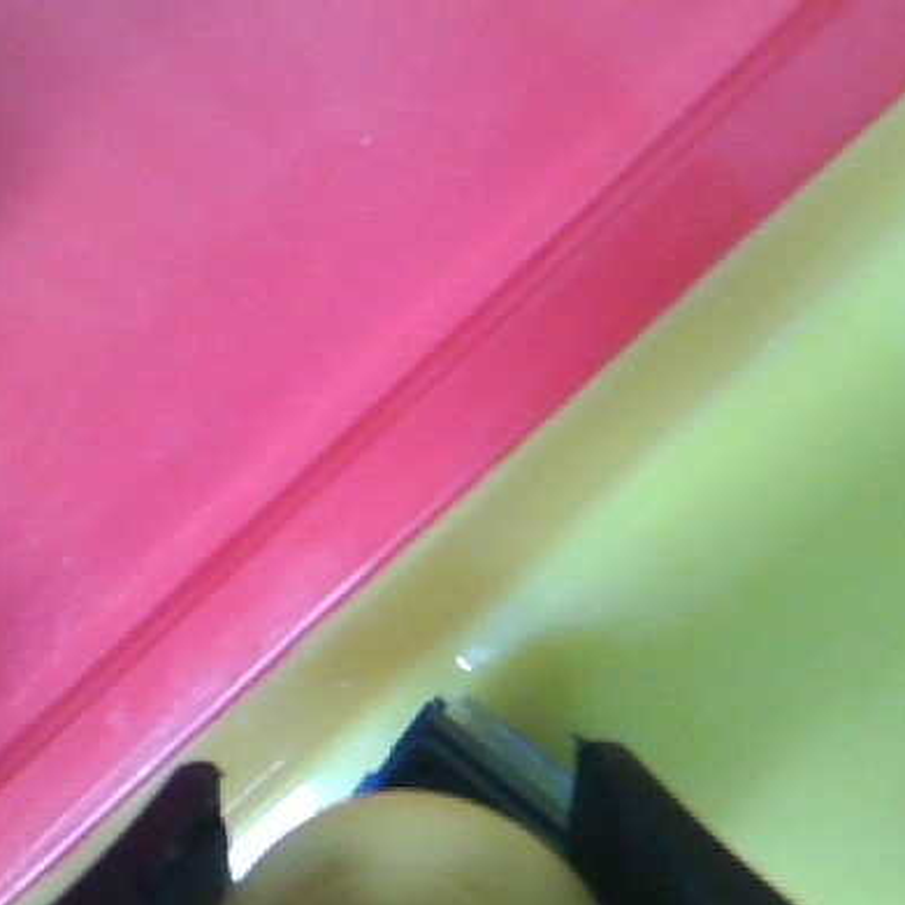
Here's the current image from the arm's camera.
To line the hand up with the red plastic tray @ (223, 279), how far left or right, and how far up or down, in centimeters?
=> 3.1 to the left and 4.3 up
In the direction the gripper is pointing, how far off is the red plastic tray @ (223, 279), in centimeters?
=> 9.6
